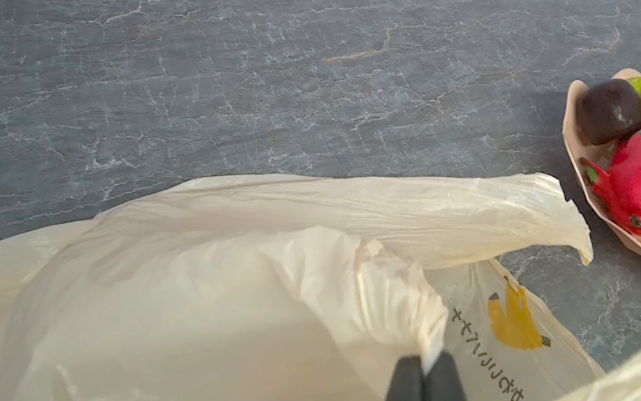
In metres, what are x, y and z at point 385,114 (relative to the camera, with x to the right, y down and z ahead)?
(0.070, -0.086, 0.449)

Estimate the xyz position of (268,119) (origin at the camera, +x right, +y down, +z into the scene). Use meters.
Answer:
(-0.046, -0.075, 0.433)

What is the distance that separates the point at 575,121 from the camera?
39.9 cm

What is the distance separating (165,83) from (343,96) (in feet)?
0.56

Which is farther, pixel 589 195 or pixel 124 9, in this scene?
pixel 124 9

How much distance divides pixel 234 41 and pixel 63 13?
16.4 centimetres

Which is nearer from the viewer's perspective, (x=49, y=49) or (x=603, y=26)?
(x=49, y=49)

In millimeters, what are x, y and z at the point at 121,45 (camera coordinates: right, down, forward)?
(-193, -148, 468)

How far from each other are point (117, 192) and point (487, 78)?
15.69 inches

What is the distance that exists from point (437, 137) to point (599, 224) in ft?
0.60

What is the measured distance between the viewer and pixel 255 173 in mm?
402

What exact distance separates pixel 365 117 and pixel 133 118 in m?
0.21

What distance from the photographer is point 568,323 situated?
0.34 m

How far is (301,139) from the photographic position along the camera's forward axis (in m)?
0.42

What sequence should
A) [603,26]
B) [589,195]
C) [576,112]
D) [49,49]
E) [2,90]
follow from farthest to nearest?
[603,26], [49,49], [2,90], [576,112], [589,195]

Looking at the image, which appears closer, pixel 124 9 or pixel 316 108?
pixel 316 108

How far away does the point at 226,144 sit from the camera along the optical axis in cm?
41.5

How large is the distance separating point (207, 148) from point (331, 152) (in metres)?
0.11

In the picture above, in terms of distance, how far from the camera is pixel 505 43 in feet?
1.76

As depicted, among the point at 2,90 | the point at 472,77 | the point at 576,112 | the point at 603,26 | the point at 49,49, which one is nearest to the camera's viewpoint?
the point at 576,112

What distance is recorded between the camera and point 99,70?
1.471ft

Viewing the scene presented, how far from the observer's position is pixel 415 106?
1.508ft

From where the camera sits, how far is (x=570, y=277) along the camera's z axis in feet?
1.19
